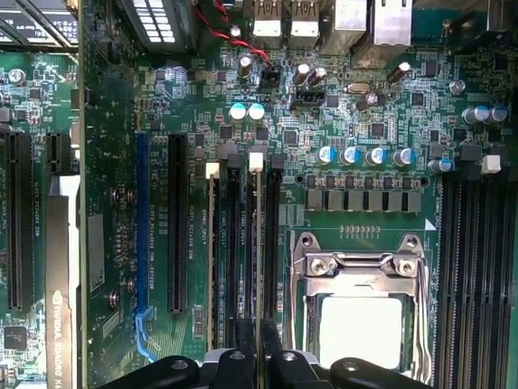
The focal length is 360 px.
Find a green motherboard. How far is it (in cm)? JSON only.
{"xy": [121, 136], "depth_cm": 15.0}
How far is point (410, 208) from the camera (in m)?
0.182
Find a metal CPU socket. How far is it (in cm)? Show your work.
Location: (361, 307)
Endpoints: (306, 306), (427, 308)
Apparent span = √((427 − 306)² + (308 − 306)²) = 121 px
Real span ≈ 6.5 cm
Distance from the camera = focal length × real span ÷ apparent span = 360 × 6.5 ÷ 121 = 19.3 cm
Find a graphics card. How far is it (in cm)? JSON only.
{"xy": [61, 290], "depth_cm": 11.8}
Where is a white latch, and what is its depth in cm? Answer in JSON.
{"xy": [256, 160], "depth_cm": 16.7}
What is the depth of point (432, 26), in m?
0.177
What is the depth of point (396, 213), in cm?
18.8
